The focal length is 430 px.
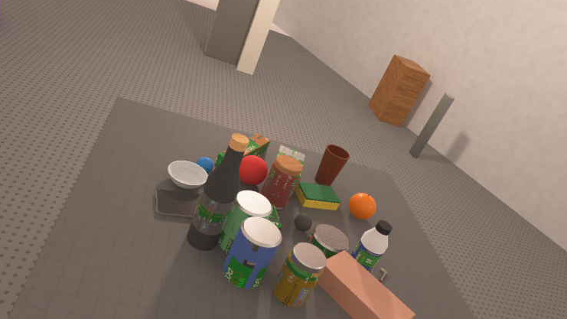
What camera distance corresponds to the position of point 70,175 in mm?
1754

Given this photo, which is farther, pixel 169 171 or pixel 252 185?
pixel 252 185

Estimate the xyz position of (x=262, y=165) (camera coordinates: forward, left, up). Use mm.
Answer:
(1006, 50, -14)

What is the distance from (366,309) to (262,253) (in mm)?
223

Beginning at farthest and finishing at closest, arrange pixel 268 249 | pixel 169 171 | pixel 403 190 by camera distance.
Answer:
pixel 403 190, pixel 169 171, pixel 268 249

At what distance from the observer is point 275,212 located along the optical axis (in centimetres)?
93.4

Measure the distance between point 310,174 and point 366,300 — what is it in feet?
1.544

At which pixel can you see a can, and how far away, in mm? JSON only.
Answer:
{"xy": [252, 252], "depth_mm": 707}

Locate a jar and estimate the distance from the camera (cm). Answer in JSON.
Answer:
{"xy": [281, 180], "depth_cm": 93.6}

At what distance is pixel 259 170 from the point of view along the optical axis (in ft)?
3.273

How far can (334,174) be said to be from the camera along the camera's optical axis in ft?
3.749

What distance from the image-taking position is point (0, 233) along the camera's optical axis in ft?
4.566

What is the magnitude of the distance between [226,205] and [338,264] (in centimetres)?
25.5

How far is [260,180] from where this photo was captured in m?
1.012

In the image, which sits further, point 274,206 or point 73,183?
point 73,183

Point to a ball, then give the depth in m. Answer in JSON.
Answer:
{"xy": [303, 222], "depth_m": 0.935}

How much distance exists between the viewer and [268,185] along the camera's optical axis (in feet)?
3.137

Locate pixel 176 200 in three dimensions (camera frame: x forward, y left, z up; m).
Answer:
(0.868, 0.218, -0.084)

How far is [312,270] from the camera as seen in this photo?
0.714 meters

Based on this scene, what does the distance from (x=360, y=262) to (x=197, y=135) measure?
54.2 cm
